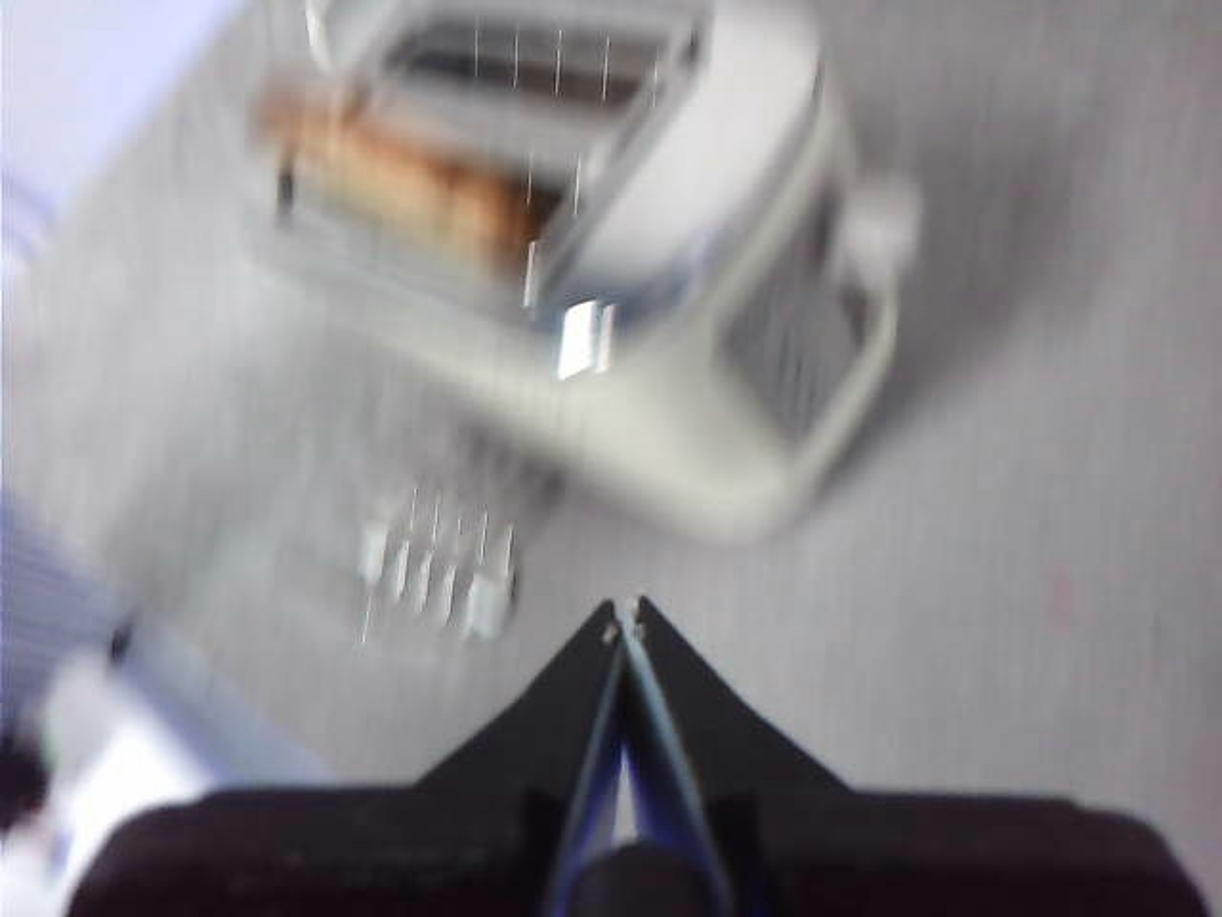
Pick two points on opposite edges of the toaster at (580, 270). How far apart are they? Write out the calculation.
Real size ≈ 23.5 cm
Edge pixels: (287, 270), (902, 270)
Apparent size = 902 - 287 = 615 px
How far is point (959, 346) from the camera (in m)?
0.395
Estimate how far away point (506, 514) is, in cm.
46.1
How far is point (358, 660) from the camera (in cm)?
46.3
